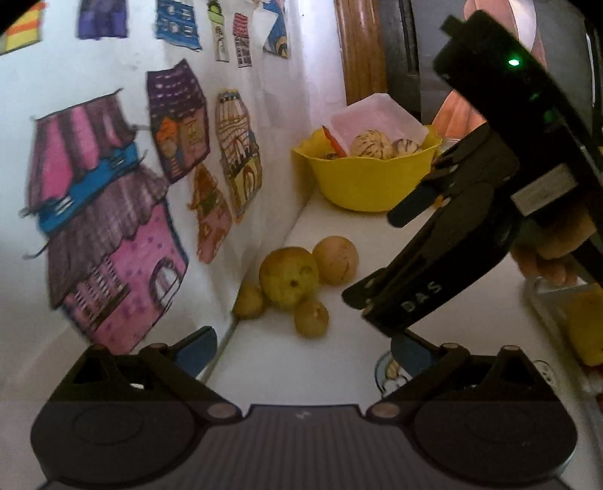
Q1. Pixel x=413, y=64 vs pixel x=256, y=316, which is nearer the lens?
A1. pixel x=256, y=316

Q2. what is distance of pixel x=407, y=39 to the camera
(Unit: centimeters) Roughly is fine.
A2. approximately 49 centimetres

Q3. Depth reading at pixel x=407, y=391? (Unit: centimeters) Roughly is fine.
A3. approximately 7 centimetres

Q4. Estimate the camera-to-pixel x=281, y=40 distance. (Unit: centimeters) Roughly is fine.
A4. approximately 30 centimetres

